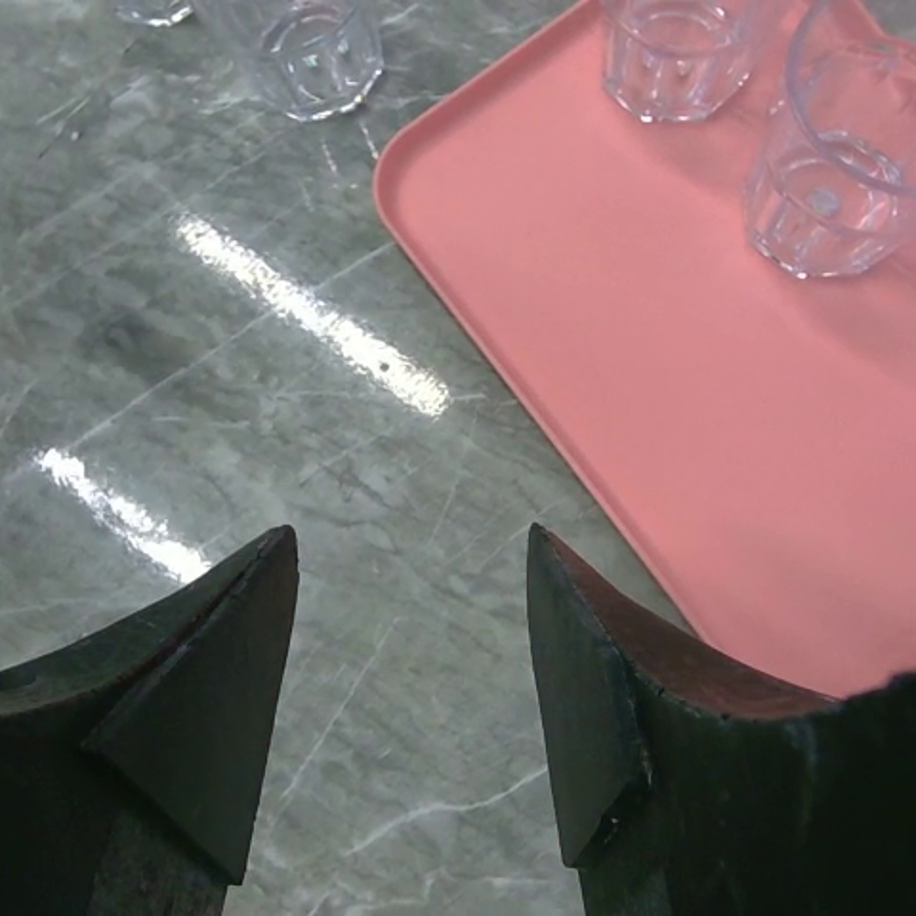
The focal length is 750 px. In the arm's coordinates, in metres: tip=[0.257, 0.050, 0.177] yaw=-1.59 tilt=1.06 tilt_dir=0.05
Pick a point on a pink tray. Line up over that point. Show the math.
Pink tray: at (773, 430)
Going straight down, the gripper lands at: (474, 569)
Offset right in the picture ~ 0.124 m
Offset up in the picture ~ 0.055 m
Picture right, in the arm's axes = (cos(yaw), sin(yaw)) = (cos(-1.59), sin(-1.59)) = (-0.019, -1.000)
Picture up, in the arm's axes = (-sin(yaw), cos(yaw)) = (1.000, -0.019)
Move = offset right * picture right + offset up * picture up = 0.124 * (-0.019, -1.000) + 0.055 * (1.000, -0.019) = (0.053, -0.125) m
Goal = tip + move = (0.257, 0.050) + (0.053, -0.125) = (0.310, -0.075) m
Distance to move = sqrt(0.053**2 + (-0.125)**2) = 0.136 m
Already lined up (within 0.02 m)? 0.136 >= 0.02, so no
